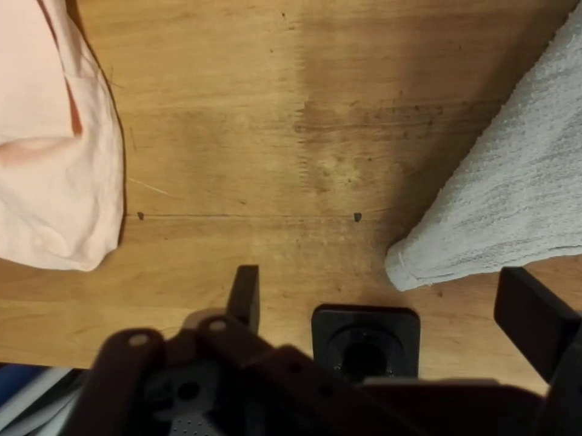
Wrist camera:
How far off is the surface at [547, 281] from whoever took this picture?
0.277 m
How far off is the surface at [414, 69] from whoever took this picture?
0.243 m
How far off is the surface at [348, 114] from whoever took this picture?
0.259 m
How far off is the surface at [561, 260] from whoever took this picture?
0.270 m
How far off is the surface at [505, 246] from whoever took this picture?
0.266 m
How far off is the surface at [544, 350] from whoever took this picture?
0.130 m
